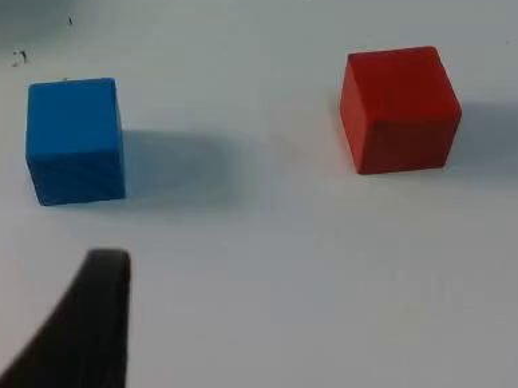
Find the true width of the blue cube at (74, 141). A rough figure will do. -> 5 centimetres.
Please compute the straight-line distance between the red cube at (398, 107) and the blue cube at (74, 141). A rough figure will do. -> 17 centimetres.
Looking at the red cube at (398, 107), how wide is it? A rough figure will do. -> 7 centimetres.
